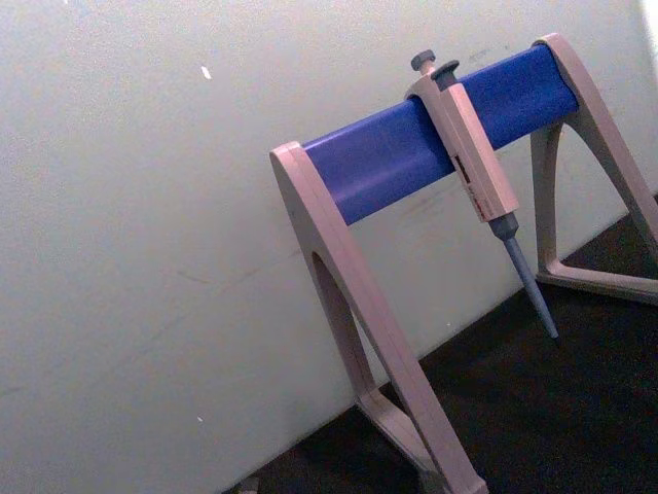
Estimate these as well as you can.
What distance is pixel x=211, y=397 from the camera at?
40.9 centimetres
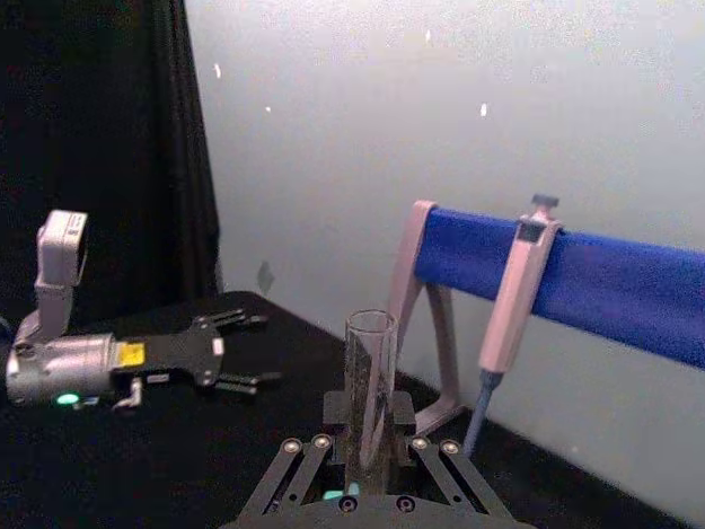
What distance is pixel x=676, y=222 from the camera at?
36.9 centimetres
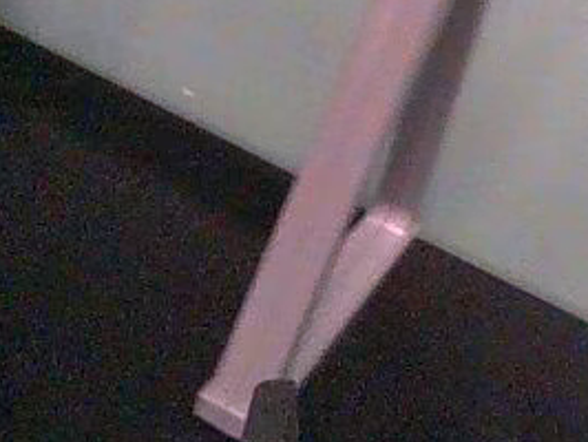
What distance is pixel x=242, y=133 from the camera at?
48.9 centimetres
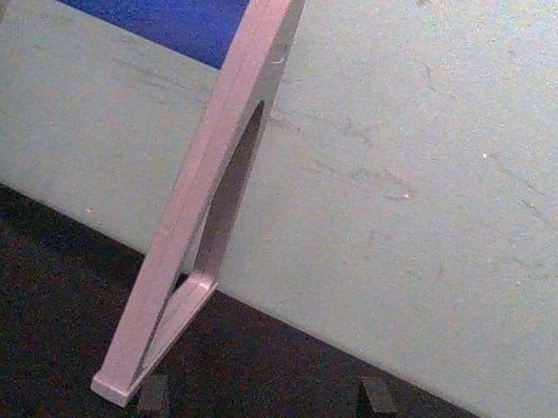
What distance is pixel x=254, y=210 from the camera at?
41.9 centimetres
